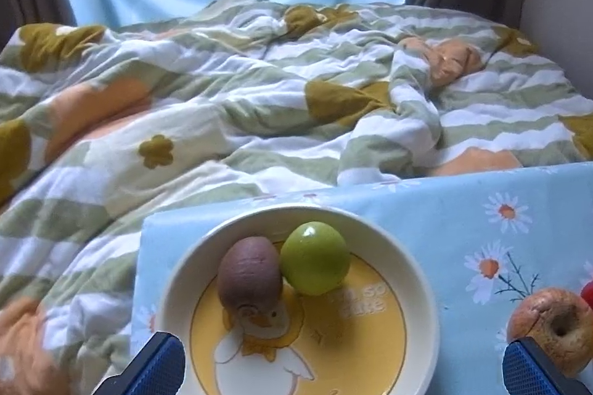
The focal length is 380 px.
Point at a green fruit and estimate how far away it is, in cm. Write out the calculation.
Location: (315, 258)
Opposite edges: (290, 234), (341, 285)
Span in the image = sqrt((341 - 290)^2 + (285 - 234)^2) = 72 px
Real span: about 5.2 cm
Depth = focal length * real span / span in the image = 380 * 5.2 / 72 = 27.4 cm
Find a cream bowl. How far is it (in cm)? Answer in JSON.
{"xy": [425, 307], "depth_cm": 26.1}
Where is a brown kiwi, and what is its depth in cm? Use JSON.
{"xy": [249, 272], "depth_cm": 26.0}
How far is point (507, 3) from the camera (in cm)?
118.7
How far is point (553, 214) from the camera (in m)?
0.365
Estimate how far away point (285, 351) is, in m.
0.262
